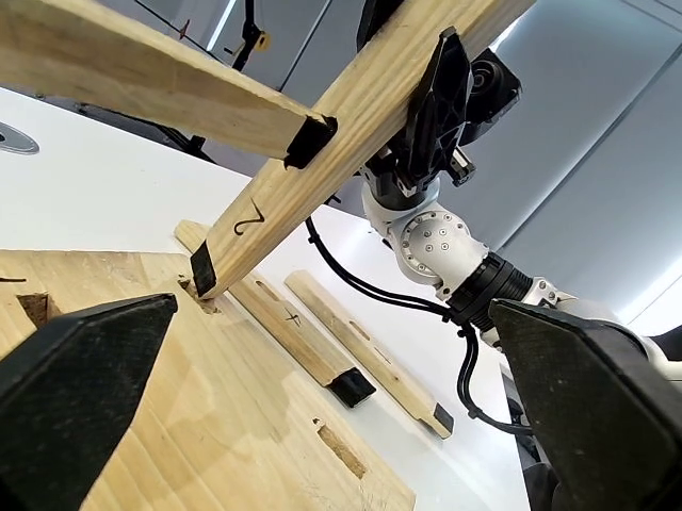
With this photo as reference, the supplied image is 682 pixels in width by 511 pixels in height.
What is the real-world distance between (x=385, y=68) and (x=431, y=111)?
33 mm

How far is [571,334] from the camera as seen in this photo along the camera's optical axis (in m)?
0.064

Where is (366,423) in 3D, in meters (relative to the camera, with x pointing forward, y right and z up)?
(0.272, 0.021, -0.121)

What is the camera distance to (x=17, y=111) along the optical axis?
0.332 metres

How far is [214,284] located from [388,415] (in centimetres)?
19.7

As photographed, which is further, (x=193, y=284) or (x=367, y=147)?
(x=193, y=284)

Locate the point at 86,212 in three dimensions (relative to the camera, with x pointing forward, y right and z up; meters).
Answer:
(0.273, -0.213, 0.057)

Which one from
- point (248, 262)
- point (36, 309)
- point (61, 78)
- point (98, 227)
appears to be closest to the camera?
point (61, 78)

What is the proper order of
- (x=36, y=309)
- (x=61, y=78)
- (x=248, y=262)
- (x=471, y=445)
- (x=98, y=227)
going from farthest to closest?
(x=471, y=445), (x=98, y=227), (x=248, y=262), (x=36, y=309), (x=61, y=78)

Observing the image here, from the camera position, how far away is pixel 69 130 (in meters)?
0.371

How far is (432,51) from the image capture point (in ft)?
0.514

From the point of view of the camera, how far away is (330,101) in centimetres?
18.0

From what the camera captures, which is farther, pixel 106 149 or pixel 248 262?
pixel 106 149

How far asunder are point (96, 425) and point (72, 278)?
0.484 feet

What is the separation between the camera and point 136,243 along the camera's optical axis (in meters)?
0.281

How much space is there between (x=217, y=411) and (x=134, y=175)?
33.9 cm

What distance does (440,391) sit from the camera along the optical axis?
1.400 feet

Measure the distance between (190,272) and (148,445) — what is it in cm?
13.8

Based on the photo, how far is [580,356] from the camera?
0.061 meters

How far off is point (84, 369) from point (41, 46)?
99 mm

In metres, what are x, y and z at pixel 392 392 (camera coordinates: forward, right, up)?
(0.328, 0.053, -0.115)

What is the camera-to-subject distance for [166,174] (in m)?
0.447

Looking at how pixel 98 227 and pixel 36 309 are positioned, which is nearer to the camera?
pixel 36 309
